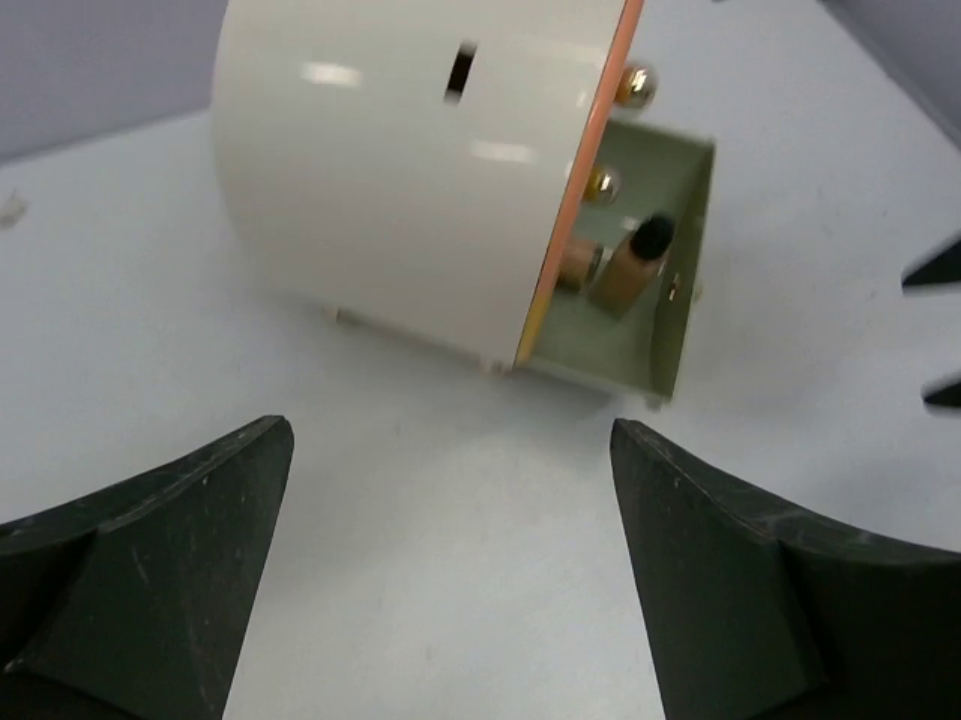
Question: Teleop here, how wide is the tan-filled bottle at 638,258 so I can set the jaws in meters? Tell me briefly.
Answer: Best guess: 0.033 meters.

Question: At what distance from the camera does the tan-filled bottle at 638,258 appear in meters? Tell me briefly.
Answer: Somewhere near 0.395 meters.

